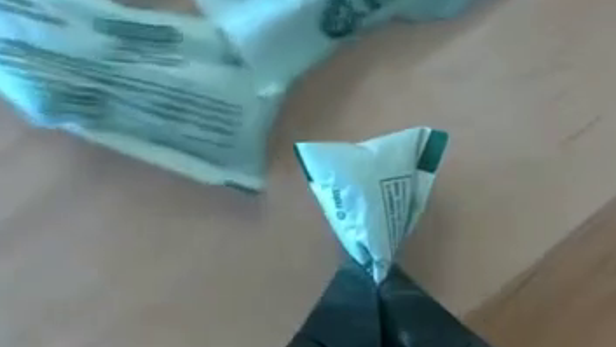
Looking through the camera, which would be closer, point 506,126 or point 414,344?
point 414,344

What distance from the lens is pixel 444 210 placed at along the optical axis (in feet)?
0.367

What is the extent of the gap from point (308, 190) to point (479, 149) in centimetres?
3.5

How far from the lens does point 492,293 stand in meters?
0.113

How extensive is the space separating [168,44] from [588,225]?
0.090 meters

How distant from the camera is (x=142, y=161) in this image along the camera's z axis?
0.106m

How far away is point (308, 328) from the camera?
0.254 feet

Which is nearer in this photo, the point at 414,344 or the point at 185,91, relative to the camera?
the point at 414,344

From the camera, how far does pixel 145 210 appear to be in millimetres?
107

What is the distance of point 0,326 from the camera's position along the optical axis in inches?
4.13

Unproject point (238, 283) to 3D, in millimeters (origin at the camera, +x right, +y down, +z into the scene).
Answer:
(-13, 21, 109)

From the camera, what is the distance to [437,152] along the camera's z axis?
106 mm

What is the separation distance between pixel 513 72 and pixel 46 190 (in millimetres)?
92

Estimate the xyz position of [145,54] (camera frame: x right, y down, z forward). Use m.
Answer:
(-0.028, -0.021, 0.100)

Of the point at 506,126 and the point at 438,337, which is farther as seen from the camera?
the point at 506,126

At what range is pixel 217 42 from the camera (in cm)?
10.4

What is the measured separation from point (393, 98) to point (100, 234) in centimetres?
6.1

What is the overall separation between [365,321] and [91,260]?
0.182 ft

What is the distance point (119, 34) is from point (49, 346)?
59mm

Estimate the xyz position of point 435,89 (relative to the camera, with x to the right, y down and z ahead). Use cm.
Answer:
(2.5, -1.6, 11.1)

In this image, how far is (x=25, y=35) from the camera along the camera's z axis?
0.320 feet
